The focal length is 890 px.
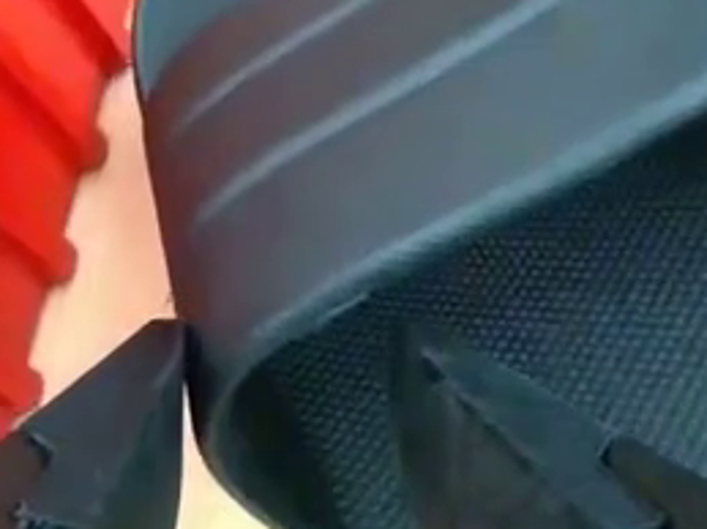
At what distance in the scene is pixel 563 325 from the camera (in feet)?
0.46

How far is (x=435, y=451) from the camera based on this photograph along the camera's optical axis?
0.09 meters

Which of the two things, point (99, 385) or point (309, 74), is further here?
point (309, 74)

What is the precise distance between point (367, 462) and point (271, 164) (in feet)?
0.17

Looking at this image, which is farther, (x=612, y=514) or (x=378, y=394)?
(x=378, y=394)

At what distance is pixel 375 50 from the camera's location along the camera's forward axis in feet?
0.39

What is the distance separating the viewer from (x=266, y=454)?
134 millimetres

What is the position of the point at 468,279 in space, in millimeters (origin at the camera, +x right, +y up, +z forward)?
(17, -2, 143)

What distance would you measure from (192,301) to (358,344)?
40 millimetres

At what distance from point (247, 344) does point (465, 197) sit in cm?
2.9

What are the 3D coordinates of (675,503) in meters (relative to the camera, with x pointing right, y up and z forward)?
(0.022, -0.017, 0.068)

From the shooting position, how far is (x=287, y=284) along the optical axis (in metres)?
0.10

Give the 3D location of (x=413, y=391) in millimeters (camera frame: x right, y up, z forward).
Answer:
(6, -13, 97)

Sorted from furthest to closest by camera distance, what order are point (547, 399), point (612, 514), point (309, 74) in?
1. point (309, 74)
2. point (547, 399)
3. point (612, 514)

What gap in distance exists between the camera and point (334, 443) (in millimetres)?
138

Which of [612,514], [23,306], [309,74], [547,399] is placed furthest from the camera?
[23,306]

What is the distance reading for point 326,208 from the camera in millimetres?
104

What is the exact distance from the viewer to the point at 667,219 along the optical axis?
14.1cm

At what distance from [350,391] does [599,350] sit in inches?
1.45

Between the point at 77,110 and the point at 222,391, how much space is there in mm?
128

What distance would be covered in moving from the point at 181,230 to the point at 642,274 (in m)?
0.07

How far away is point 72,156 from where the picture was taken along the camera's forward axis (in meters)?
0.20

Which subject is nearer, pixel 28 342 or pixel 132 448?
pixel 132 448
